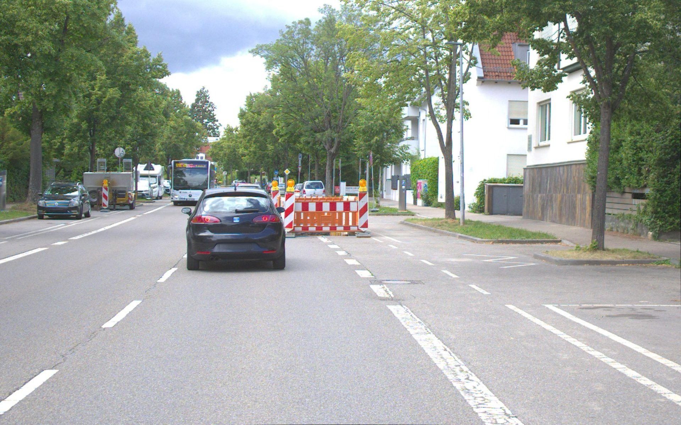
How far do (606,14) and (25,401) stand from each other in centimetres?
1634

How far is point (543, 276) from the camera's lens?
20.2 metres

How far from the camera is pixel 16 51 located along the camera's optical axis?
3533cm

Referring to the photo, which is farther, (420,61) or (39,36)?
(420,61)

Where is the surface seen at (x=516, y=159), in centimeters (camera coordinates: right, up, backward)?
(896, 242, -6105)

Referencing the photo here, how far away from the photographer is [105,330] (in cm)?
1263

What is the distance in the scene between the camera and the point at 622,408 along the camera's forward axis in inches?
332

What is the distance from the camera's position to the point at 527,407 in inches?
333

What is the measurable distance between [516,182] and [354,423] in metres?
51.1

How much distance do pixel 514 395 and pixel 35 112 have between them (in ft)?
173

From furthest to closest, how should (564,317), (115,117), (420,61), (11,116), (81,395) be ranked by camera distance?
(115,117) → (11,116) → (420,61) → (564,317) → (81,395)

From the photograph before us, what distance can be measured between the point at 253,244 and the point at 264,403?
11.8 meters

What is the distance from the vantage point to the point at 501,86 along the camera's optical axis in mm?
60932

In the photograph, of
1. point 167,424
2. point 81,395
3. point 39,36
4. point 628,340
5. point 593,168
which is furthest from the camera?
point 593,168

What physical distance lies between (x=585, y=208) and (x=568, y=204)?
2.26 m

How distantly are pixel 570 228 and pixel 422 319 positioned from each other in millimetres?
24315

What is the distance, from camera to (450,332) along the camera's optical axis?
41.8ft

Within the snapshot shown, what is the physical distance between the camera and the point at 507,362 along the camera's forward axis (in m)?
10.6

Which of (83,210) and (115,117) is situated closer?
(83,210)

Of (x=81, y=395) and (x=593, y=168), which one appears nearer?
(x=81, y=395)

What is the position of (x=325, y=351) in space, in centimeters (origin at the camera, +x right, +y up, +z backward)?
(-12, -131, -1123)

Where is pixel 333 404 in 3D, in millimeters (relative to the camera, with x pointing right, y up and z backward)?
(-33, -1370, -8506)

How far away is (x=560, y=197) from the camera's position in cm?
4145
